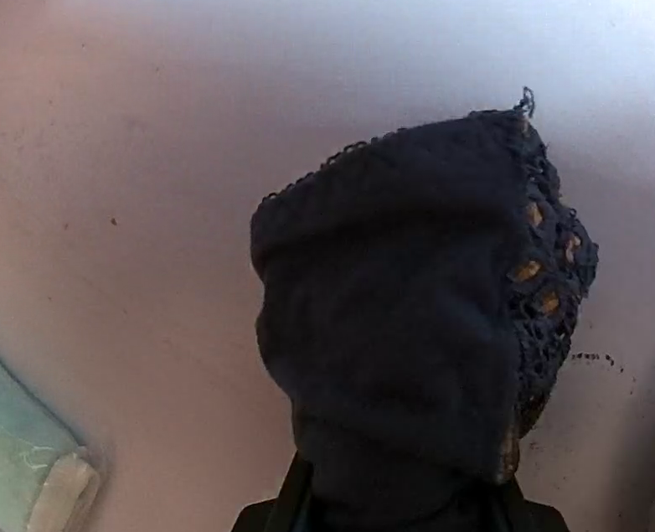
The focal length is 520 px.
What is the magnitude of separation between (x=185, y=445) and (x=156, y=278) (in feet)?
0.210

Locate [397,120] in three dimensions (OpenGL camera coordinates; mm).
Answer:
(23, 52, -176)

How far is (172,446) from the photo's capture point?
186mm

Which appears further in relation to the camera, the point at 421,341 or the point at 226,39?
the point at 226,39

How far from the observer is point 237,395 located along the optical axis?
0.181m

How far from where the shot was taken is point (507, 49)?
0.558 feet

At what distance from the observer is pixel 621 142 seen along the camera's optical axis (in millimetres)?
160

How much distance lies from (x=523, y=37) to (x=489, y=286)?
0.130 metres

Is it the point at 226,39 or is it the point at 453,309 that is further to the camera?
the point at 226,39

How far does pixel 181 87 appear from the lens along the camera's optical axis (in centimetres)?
19.2

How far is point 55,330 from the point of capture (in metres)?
0.199

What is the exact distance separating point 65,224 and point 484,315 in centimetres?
18.2

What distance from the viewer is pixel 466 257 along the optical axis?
87mm

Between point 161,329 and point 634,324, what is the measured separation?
0.173 meters

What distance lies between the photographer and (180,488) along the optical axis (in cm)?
18.5

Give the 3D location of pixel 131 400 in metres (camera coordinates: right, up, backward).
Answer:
(-0.079, -0.051, -0.190)

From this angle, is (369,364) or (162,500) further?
(162,500)
